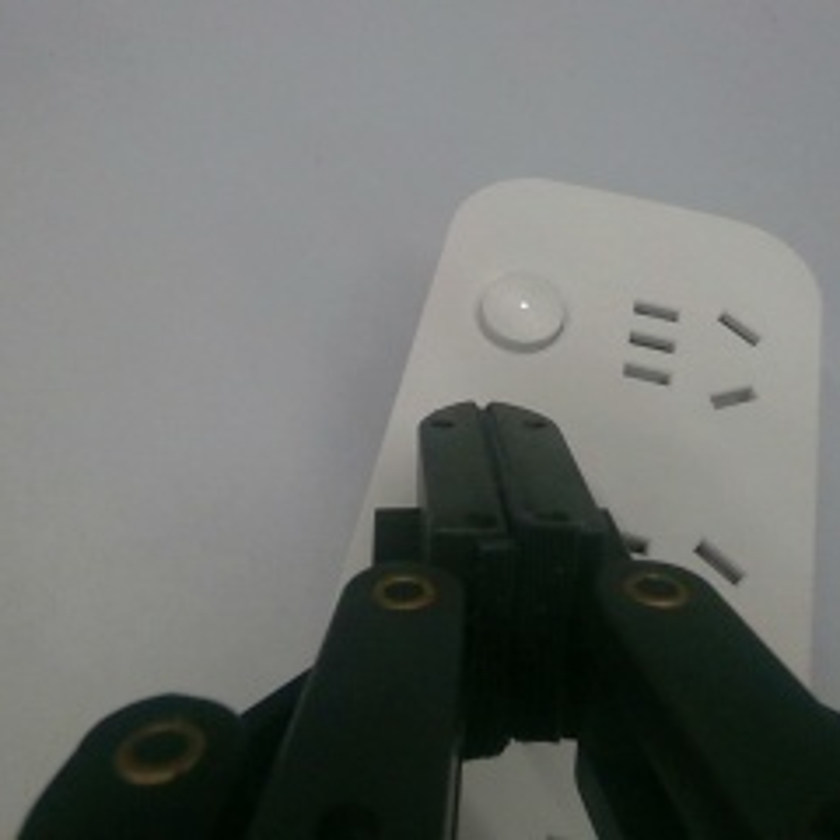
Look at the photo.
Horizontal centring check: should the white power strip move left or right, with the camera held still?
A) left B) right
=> A
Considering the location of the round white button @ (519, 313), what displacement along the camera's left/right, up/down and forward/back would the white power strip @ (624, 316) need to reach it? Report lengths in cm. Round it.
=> Left by 2 centimeters, then up by 0 centimeters, then back by 0 centimeters
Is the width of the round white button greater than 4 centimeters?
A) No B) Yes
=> A
